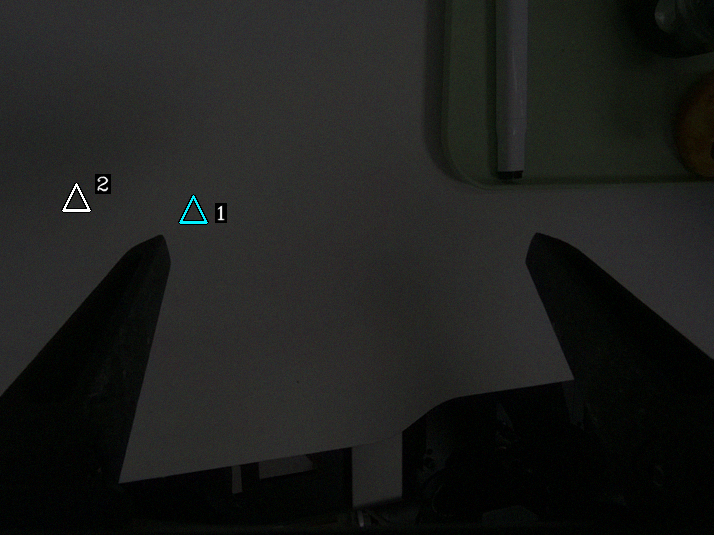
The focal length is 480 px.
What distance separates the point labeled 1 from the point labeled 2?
61 mm
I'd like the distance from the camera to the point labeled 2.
242 mm
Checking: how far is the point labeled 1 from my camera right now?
263 mm
